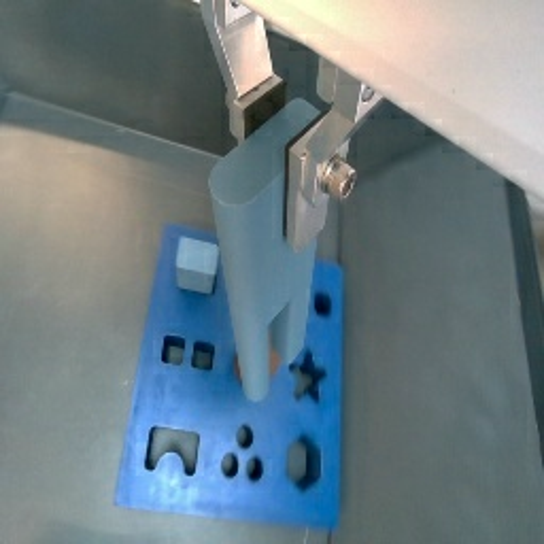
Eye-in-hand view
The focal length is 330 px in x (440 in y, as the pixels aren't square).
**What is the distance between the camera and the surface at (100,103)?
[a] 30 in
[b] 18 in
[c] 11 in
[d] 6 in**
b

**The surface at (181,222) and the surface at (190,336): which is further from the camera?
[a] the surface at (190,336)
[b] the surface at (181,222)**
b

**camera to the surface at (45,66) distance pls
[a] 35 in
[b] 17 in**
b

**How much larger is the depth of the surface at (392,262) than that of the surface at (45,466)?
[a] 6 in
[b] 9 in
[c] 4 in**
c

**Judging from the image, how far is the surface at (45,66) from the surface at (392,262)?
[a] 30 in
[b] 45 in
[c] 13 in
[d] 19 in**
d

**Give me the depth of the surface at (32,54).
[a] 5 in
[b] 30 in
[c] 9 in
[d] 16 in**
d

